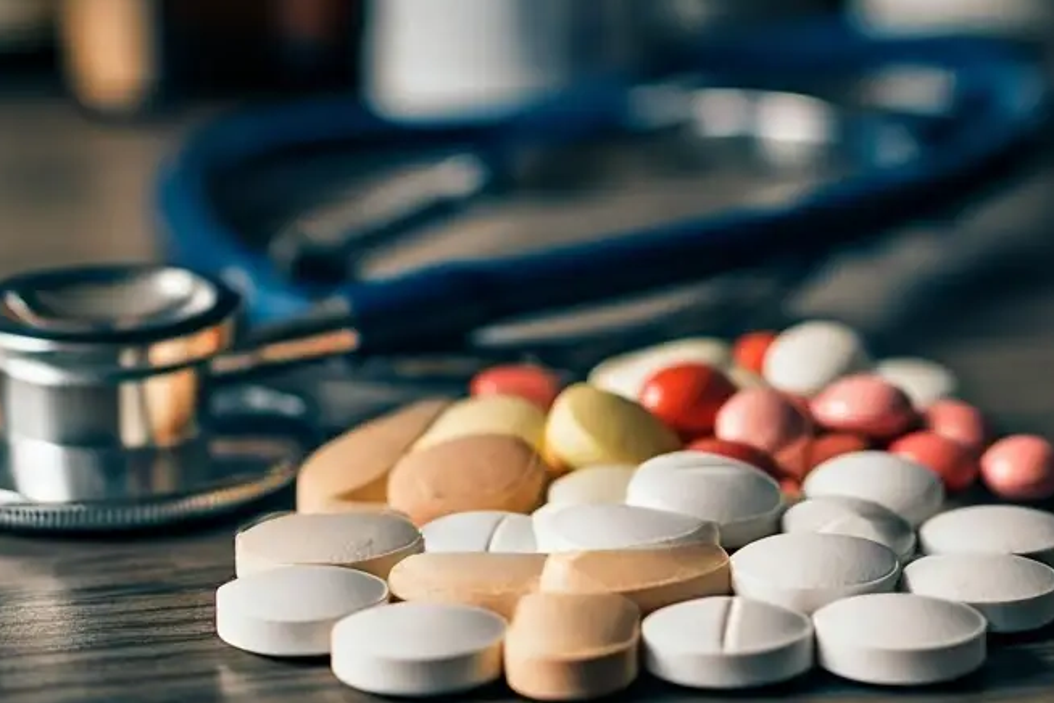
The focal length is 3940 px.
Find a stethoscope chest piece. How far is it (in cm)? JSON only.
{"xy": [95, 407], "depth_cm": 42.3}
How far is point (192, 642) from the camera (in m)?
0.391
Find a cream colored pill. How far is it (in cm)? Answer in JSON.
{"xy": [642, 574], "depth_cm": 38.5}
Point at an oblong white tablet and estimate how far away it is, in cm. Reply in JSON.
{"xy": [326, 542], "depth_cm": 39.5}
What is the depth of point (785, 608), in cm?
38.3
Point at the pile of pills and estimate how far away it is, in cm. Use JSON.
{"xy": [661, 531], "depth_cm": 39.4}
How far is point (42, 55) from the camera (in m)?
0.659
